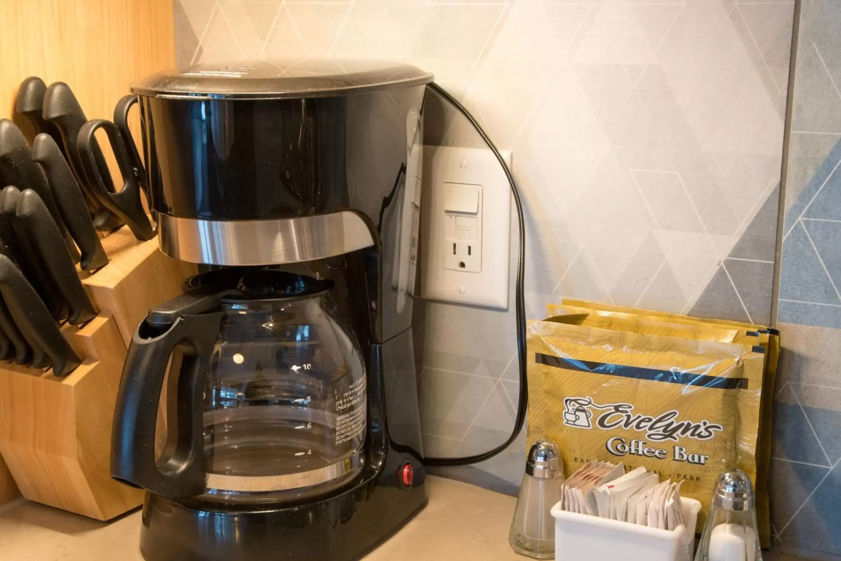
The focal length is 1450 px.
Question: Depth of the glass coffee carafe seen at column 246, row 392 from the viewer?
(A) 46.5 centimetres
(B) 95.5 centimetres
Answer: (B)

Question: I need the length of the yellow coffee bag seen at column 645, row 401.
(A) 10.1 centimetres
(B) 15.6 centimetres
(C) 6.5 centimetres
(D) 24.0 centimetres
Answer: (B)

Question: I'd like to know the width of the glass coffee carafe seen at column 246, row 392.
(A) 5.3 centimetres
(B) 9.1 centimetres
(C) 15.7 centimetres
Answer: (C)

